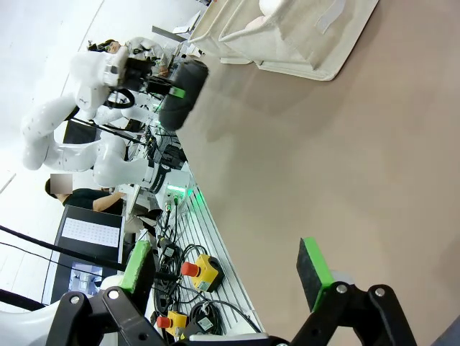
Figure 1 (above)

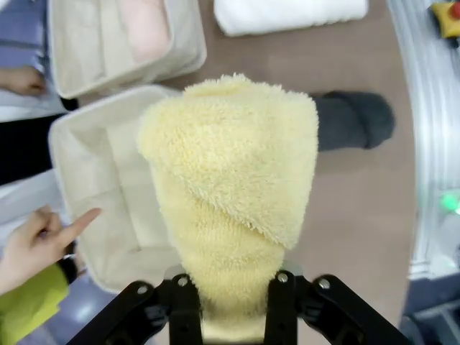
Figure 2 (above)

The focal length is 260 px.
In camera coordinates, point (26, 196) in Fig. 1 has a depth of 356.5 cm.
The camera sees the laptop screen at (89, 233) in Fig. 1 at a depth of 120.3 cm.
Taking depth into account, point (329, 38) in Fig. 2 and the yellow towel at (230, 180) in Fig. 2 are 36.1 cm apart.
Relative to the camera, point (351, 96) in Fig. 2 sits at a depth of 29.9 cm.
